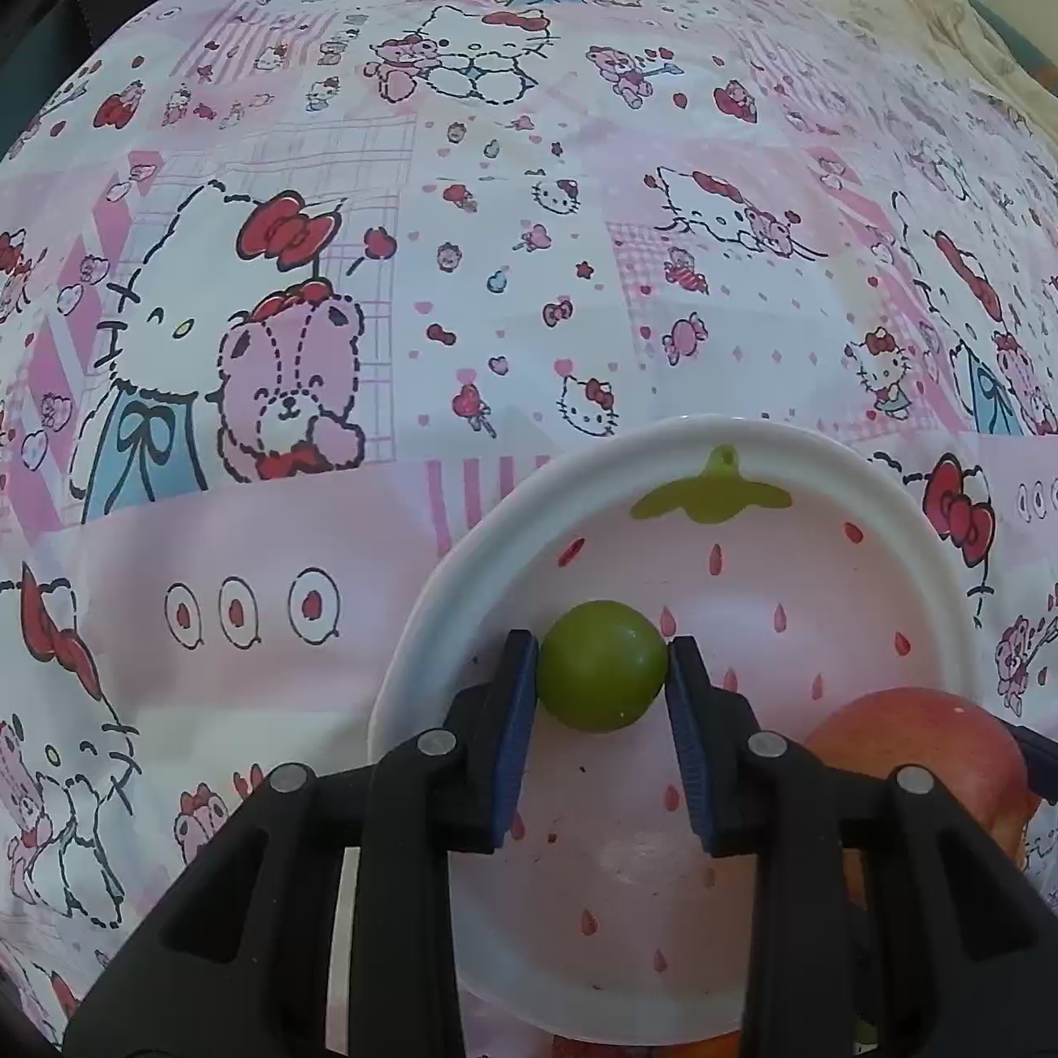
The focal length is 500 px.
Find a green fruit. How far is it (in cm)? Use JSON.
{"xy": [602, 666], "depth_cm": 11.1}
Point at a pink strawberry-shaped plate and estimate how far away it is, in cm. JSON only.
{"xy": [765, 541], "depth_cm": 15.1}
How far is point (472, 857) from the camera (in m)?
0.108
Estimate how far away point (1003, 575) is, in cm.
16.3
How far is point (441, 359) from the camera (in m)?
0.126
